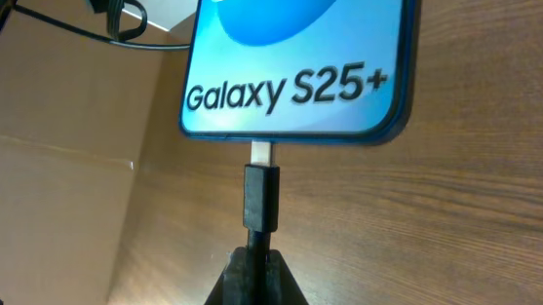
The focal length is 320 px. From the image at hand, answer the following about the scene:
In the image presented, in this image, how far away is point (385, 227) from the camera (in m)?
0.308

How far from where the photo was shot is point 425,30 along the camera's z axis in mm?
324

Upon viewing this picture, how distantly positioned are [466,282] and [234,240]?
310 millimetres

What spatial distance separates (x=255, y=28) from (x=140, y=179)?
0.830 metres

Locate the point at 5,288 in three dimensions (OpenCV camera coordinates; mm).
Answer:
(-609, 313, 705)

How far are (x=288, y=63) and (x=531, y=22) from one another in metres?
0.282

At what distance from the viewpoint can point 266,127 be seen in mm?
83

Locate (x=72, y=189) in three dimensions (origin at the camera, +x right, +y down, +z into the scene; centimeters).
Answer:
(-50.2, 9.4, 78.1)

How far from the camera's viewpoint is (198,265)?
0.536 m

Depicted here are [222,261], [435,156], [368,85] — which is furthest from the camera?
[222,261]

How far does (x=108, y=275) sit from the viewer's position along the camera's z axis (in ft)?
2.768

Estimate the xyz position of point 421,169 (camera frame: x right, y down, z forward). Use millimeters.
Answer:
(139, 15, 296)

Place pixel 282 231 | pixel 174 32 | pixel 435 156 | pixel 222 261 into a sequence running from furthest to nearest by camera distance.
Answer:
pixel 174 32
pixel 222 261
pixel 282 231
pixel 435 156

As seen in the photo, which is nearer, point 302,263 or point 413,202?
point 413,202

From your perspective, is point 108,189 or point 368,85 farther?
point 108,189

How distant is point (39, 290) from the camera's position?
2.452ft

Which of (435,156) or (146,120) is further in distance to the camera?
(146,120)

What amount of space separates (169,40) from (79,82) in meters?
0.274

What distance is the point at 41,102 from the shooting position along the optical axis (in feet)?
2.386

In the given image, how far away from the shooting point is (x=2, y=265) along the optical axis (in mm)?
700

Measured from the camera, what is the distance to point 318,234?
14.40 inches

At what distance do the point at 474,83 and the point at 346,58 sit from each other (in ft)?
0.865

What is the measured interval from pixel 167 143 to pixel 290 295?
741 millimetres
